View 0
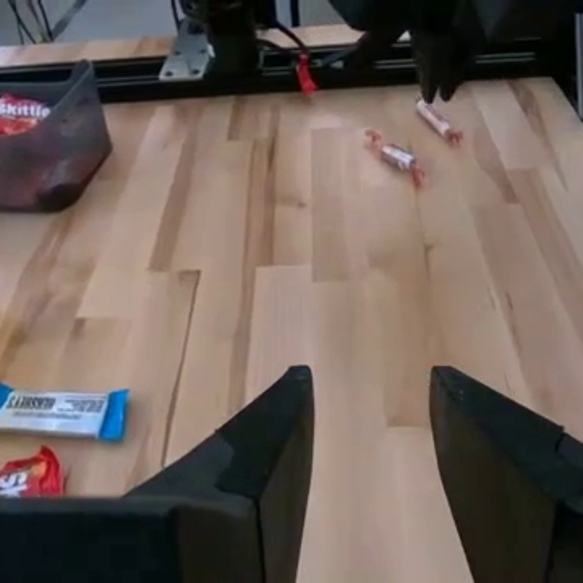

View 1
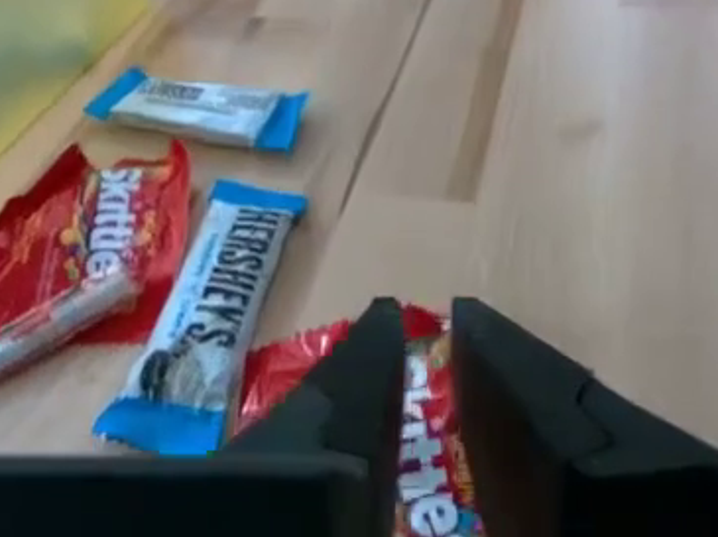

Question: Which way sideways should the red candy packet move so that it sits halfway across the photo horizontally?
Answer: Right

